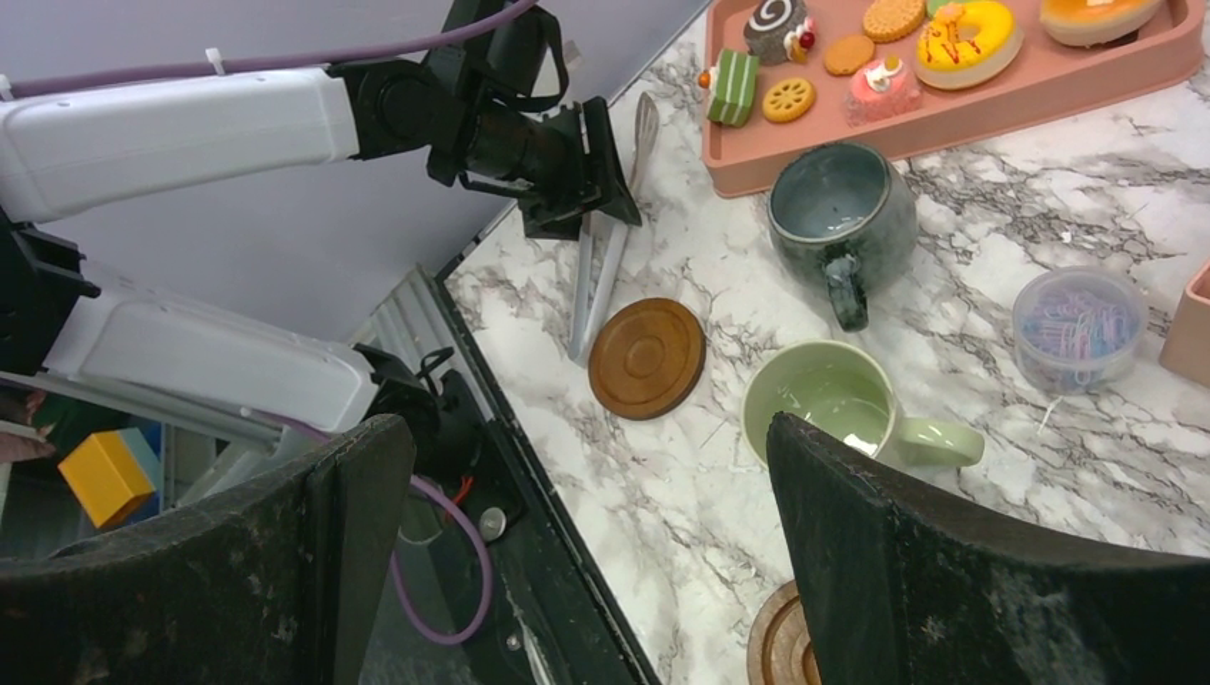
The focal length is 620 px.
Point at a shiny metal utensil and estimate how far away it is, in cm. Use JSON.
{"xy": [585, 313], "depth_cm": 60.1}
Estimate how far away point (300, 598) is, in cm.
9.6
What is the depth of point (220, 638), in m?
0.076
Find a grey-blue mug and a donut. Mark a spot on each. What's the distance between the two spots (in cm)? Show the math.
Grey-blue mug: pixel (842, 200), depth ≈ 42.2 cm
Donut: pixel (968, 46), depth ≈ 43.6 cm
Offset across the image ≈ 14.9 cm
Depth offset = 43.6 − 42.2 = 1.4 cm
Straight-line distance = √(offset across the image² + depth offset²) = √(14.9² + 1.4²) = 15.0 cm
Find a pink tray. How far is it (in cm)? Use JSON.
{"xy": [1060, 82], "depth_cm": 40.8}
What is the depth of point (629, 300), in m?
0.577
